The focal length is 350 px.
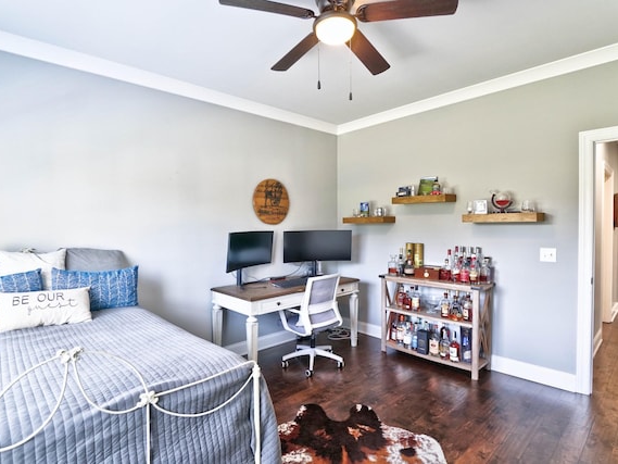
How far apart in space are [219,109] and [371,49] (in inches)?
71.3

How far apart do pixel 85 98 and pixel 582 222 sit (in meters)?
3.88

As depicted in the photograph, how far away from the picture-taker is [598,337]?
3877 mm

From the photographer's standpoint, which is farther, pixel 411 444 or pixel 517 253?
pixel 517 253

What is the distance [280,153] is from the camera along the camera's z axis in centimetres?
386

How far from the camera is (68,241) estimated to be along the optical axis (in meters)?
2.50

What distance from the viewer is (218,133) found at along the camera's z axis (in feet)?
11.0

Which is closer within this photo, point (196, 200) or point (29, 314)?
point (29, 314)

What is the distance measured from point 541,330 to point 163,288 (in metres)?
3.21

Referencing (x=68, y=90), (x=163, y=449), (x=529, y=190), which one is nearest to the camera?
(x=163, y=449)

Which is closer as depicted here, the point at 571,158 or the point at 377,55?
the point at 377,55

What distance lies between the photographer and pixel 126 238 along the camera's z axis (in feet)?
9.12

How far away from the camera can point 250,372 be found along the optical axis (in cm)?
150

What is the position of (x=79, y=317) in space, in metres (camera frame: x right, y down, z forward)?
(-1.35, 0.51, 2.02)

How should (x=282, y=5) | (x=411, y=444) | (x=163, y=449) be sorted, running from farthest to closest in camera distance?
1. (x=411, y=444)
2. (x=282, y=5)
3. (x=163, y=449)

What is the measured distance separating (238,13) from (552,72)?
8.14 ft

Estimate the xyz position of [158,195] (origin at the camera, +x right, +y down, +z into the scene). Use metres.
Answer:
(-1.30, -0.32, 2.96)

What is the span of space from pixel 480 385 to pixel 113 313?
112 inches

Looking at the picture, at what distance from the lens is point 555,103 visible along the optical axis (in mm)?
2850

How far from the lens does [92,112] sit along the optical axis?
2.61 m

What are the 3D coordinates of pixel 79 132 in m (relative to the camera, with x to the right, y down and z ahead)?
(-1.71, -0.75, 2.56)

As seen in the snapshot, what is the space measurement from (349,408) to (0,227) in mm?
2662

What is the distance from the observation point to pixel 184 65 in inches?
108
